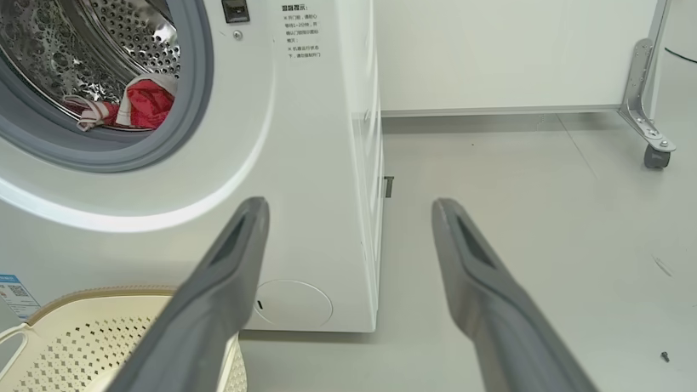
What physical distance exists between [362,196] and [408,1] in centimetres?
55.7

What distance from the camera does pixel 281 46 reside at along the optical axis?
334 mm

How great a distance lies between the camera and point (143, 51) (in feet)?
2.359

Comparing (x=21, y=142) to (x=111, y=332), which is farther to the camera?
(x=111, y=332)

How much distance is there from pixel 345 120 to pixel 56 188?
356 mm

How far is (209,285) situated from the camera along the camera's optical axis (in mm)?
75

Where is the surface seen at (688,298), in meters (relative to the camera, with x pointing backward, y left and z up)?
(-0.604, -0.476, -0.143)

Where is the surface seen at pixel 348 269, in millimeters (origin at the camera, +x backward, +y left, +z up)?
(-492, 1, -85)

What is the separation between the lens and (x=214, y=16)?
0.341 m

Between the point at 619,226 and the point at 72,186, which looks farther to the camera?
the point at 619,226

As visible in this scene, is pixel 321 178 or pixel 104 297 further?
pixel 104 297

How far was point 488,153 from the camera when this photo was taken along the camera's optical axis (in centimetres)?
95.1

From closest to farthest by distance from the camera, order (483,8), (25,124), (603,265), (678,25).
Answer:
(25,124), (603,265), (483,8), (678,25)

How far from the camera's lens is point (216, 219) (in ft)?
1.483

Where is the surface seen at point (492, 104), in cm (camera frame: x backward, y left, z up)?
(-96.2, -32.6, 21.0)

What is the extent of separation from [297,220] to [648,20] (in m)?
0.816

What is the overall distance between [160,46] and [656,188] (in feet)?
3.105

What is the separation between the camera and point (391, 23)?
0.862m

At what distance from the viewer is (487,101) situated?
0.958 meters

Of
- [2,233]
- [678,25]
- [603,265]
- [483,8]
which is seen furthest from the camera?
[678,25]

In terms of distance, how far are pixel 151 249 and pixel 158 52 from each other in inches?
15.99

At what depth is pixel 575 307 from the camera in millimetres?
610

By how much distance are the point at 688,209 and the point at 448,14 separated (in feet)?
1.838
